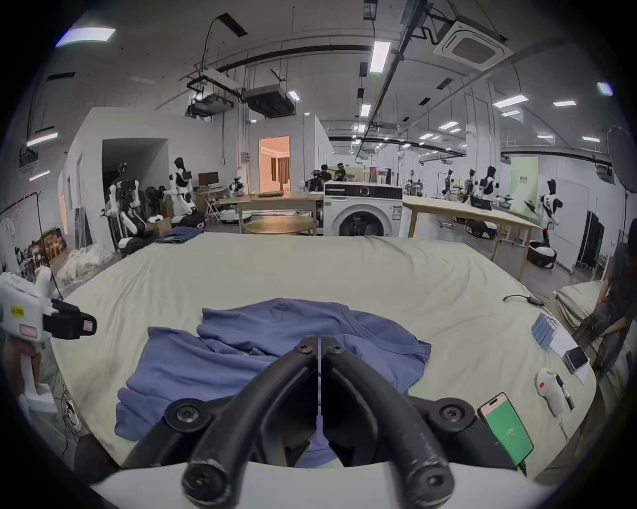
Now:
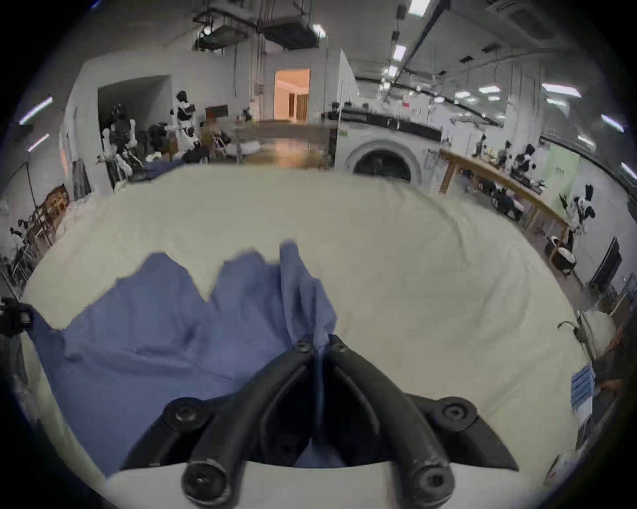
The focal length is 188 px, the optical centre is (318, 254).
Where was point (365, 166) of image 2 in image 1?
[348, 224]
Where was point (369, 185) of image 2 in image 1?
[351, 243]
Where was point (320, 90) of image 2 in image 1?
[300, 155]
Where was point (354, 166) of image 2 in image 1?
[339, 227]
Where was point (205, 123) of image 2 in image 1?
[199, 189]
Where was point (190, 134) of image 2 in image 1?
[187, 200]
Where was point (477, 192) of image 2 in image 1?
[452, 224]
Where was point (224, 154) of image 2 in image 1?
[218, 219]
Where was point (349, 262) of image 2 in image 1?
[346, 287]
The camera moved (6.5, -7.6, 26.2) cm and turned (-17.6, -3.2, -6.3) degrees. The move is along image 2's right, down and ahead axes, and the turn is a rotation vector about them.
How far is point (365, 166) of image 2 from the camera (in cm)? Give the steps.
Same point in image 1: (348, 224)
Lens distortion: too large to triangulate
Depth ≈ 100.9 cm
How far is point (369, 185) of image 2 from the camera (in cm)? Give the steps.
Same point in image 1: (351, 243)
Lens distortion: small
With the camera's turn undone = (351, 243) rotated by (17.6, 3.2, 6.3) degrees = (369, 186)
Disparity in y = 186 - 185 = 1 px, too small to triangulate
Depth ≈ 57.5 cm
